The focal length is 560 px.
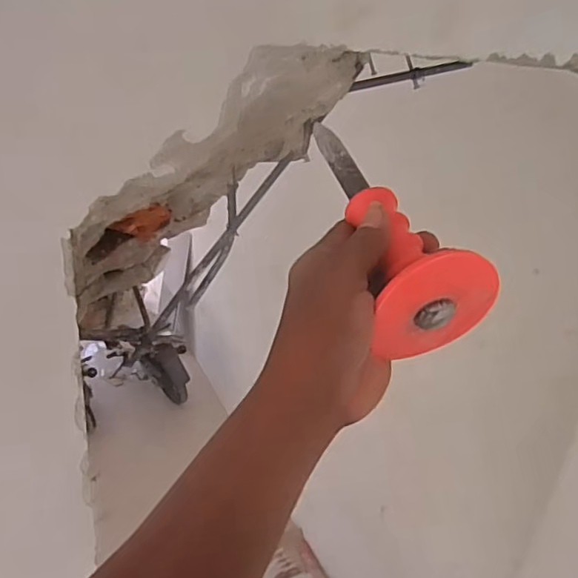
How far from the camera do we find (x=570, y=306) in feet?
5.126

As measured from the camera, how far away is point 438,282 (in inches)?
11.20

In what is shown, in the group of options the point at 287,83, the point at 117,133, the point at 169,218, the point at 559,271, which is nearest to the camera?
the point at 117,133

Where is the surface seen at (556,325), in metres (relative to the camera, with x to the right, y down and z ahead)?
(0.792, 0.108, 1.652)

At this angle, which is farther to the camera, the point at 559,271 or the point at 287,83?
the point at 559,271

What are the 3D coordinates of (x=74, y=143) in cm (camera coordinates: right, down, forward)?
(-14.3, -9.7, 37.3)

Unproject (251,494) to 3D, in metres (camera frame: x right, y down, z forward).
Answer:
(-0.018, 0.101, 0.274)

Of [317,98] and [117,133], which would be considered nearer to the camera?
[117,133]

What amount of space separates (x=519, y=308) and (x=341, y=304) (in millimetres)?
1645

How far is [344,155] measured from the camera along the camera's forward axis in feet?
1.233

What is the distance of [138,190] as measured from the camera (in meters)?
0.402

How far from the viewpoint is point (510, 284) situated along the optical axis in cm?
175.3

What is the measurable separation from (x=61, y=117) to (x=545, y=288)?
1.545 meters

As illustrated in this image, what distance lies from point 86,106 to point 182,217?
165 millimetres

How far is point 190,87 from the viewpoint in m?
0.386

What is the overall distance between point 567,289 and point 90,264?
1.397 metres

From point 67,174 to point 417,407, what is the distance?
2.545 m

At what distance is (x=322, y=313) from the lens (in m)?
0.275

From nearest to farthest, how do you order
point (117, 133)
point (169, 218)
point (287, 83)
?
point (117, 133) → point (287, 83) → point (169, 218)

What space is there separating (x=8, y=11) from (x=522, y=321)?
1723 mm

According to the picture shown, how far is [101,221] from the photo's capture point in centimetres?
41.8

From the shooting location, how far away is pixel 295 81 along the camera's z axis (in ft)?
1.388
